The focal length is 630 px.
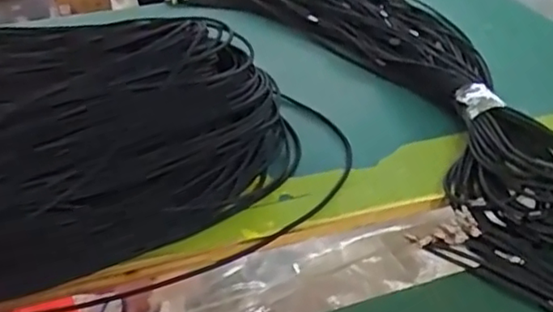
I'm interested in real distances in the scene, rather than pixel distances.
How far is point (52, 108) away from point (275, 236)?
0.703ft

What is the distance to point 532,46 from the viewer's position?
0.829 meters

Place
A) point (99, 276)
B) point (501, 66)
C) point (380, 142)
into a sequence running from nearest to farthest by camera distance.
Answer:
1. point (99, 276)
2. point (380, 142)
3. point (501, 66)

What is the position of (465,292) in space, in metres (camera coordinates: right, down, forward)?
(0.146, 0.105, 0.486)

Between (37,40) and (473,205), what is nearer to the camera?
(473,205)

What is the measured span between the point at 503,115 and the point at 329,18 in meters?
0.336

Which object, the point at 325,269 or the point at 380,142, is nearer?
the point at 325,269

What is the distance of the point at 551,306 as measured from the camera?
0.479 meters

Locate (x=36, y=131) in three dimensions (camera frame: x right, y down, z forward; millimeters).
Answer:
(-194, -20, 515)

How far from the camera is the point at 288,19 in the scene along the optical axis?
0.888 meters

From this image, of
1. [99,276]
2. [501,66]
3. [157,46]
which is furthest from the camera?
[501,66]

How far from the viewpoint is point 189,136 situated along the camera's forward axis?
559 millimetres

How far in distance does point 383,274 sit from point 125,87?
311 mm

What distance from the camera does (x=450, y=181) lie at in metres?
0.592

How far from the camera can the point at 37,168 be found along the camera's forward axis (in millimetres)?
513

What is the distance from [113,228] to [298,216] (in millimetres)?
157

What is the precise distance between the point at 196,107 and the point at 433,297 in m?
0.260

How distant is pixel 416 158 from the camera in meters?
0.639

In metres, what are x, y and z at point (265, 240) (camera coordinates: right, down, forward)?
(-0.009, 0.071, 0.533)

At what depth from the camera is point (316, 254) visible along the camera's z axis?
24.63 inches

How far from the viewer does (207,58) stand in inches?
23.84

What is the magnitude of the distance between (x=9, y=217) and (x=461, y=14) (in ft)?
2.318

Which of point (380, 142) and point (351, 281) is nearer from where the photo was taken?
point (351, 281)
